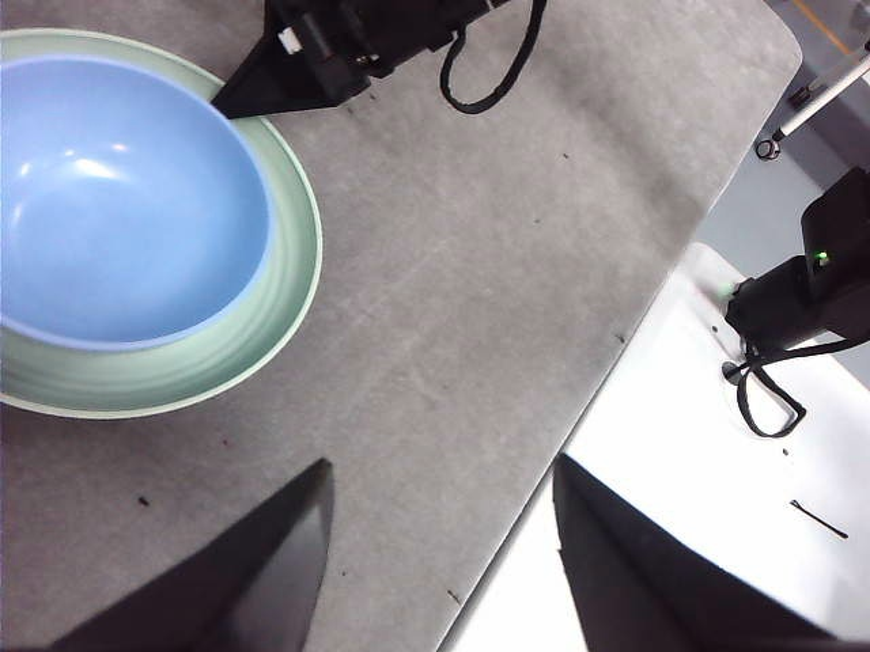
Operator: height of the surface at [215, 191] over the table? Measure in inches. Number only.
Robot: 1.4
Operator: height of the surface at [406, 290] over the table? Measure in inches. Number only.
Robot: 0.0
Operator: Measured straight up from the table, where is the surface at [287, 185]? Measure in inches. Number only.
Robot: 1.3
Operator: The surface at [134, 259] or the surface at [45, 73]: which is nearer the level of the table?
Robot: surface at [134, 259]
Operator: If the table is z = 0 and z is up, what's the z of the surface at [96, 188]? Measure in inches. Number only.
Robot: 1.0
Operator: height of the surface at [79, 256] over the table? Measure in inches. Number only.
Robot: 0.8
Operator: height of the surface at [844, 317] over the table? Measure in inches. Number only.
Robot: 3.7
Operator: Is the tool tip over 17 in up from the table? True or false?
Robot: false
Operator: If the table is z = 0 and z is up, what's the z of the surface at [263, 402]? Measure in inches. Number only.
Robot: 0.0
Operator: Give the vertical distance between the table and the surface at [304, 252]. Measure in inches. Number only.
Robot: 1.3
